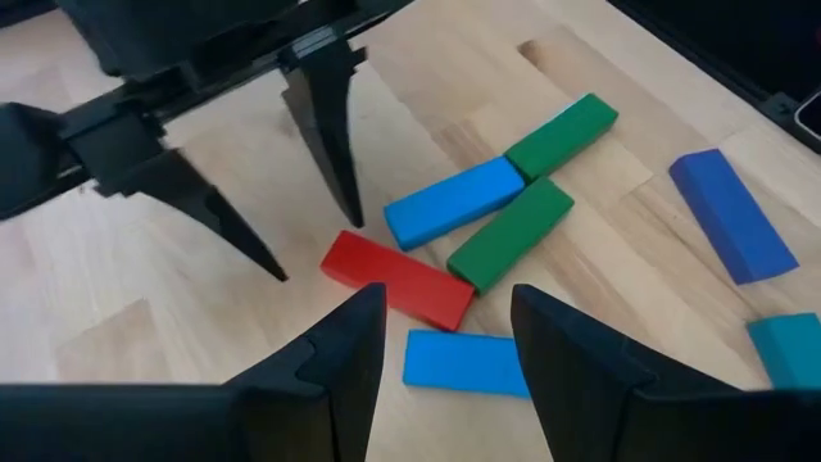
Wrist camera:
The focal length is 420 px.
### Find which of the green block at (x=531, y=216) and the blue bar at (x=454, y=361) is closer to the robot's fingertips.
the blue bar

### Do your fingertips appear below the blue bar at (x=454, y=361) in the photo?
no

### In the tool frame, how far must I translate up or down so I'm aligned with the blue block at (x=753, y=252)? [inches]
down: 0.9 inches

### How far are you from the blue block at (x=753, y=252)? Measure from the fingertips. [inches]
around 7.5 inches

